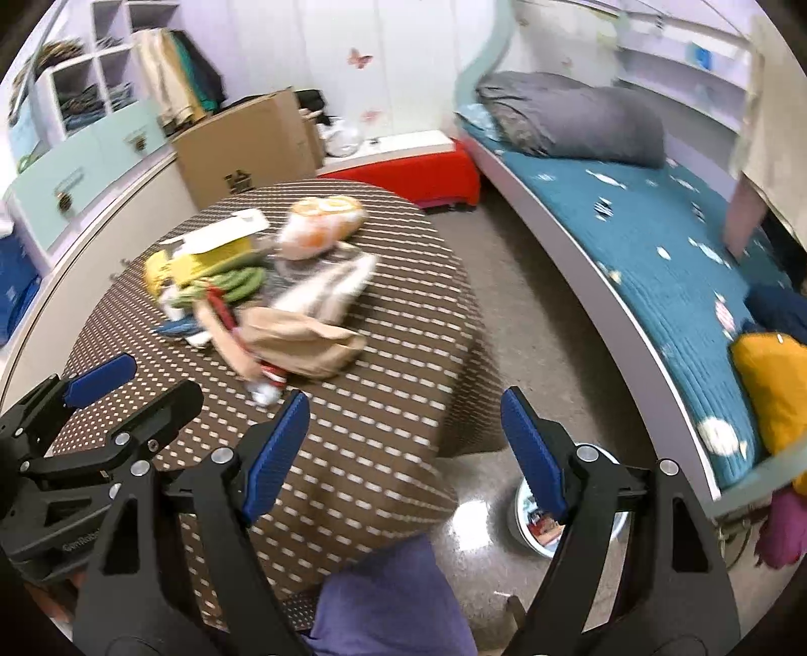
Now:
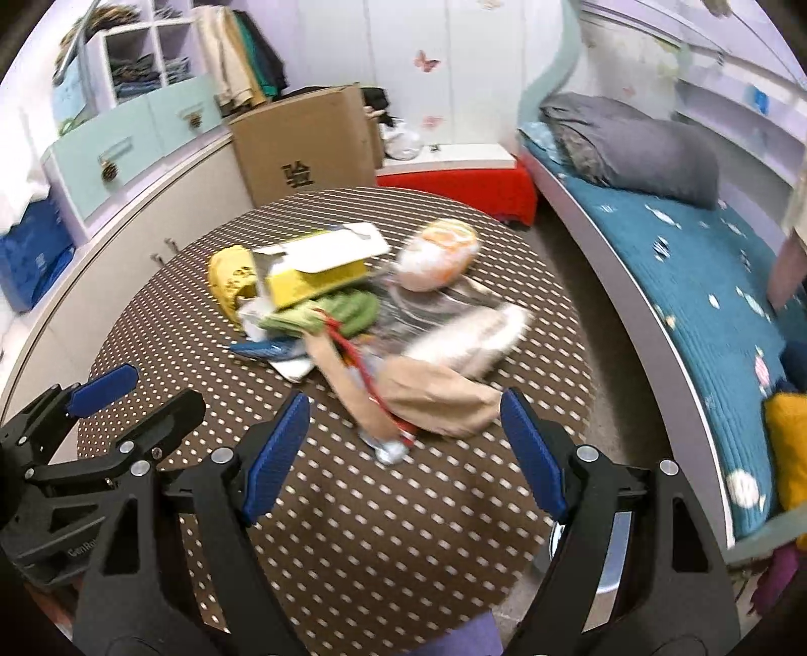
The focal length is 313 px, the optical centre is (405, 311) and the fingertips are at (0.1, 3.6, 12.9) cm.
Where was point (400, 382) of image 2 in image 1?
[255, 327]
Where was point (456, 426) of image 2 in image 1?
[312, 364]
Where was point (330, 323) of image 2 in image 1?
[213, 290]
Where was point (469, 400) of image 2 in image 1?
[307, 334]
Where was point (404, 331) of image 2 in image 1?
[277, 292]
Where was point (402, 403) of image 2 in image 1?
[260, 346]
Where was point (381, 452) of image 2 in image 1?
[258, 396]
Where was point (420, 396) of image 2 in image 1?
[268, 335]
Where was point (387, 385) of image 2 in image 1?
[248, 332]
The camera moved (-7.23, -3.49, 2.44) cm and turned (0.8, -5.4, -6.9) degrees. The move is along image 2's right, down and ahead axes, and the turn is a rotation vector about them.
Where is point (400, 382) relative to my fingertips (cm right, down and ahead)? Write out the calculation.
Match in image 1: (255, 327)
Lens distortion: too large to triangulate
Depth by eye: about 15.7 cm
Right of the camera = (x - centre x) * depth / focal length = (400 - 405) * 15.7 / 313 = -0.3 cm
Down from the camera = (y - centre y) * depth / focal length = (382 - 311) * 15.7 / 313 = 3.6 cm
From the fingertips = (right, down, depth) - fingertips = (-0.3, 3.6, 15.7) - (0.1, 3.6, 12.9) = (-0.4, 0.0, 2.8) cm
Would closing now pinch that exact spot? no
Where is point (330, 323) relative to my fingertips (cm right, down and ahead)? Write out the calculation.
Match in image 1: (213, 290)
Lens distortion: too large to triangulate
Depth by eye: about 17.6 cm
Right of the camera = (x - centre x) * depth / focal length = (330 - 405) * 17.6 / 313 = -4.2 cm
Down from the camera = (y - centre y) * depth / focal length = (323 - 311) * 17.6 / 313 = 0.7 cm
From the fingertips = (right, down, depth) - fingertips = (-4.2, 0.7, 17.6) - (0.1, 3.6, 12.9) = (-4.3, -2.9, 4.7) cm
Would closing now pinch that exact spot? no
